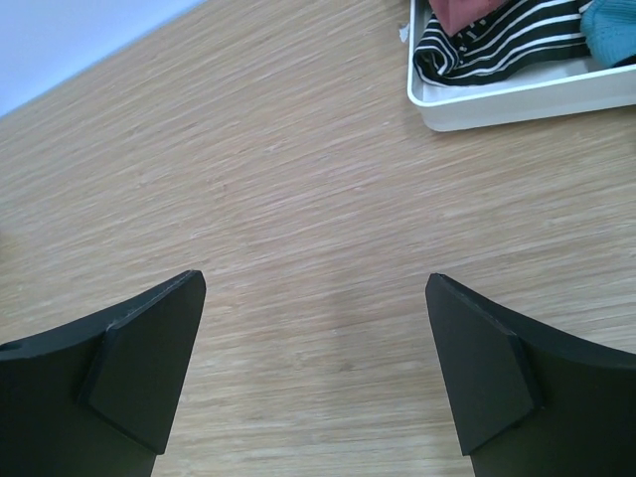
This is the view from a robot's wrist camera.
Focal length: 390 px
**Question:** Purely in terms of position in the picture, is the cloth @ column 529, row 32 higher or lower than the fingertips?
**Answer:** higher

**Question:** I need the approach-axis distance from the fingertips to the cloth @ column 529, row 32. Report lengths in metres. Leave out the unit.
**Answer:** 0.15

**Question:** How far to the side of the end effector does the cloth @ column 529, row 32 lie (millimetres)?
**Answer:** 123 right

